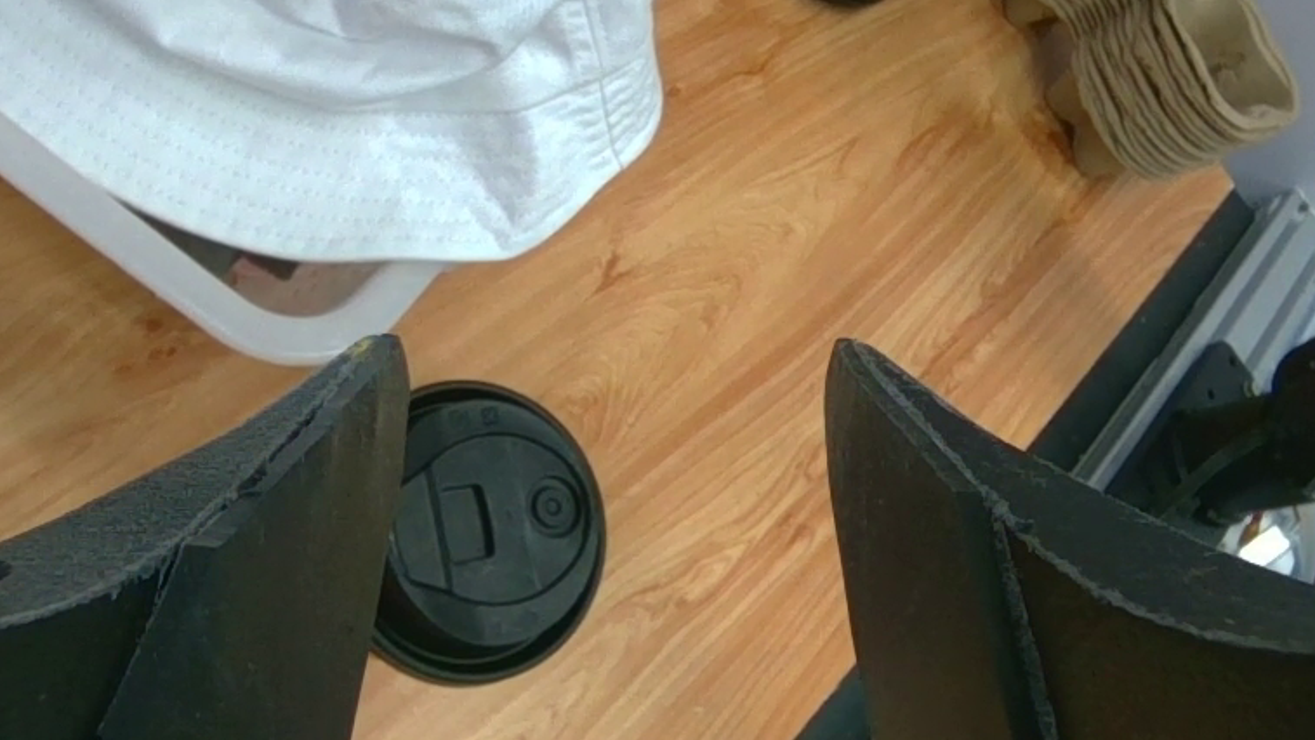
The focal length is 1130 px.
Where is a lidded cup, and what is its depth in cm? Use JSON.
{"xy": [499, 532], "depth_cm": 32.8}
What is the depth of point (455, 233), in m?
0.348
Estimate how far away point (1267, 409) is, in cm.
59.1
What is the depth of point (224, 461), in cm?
10.0
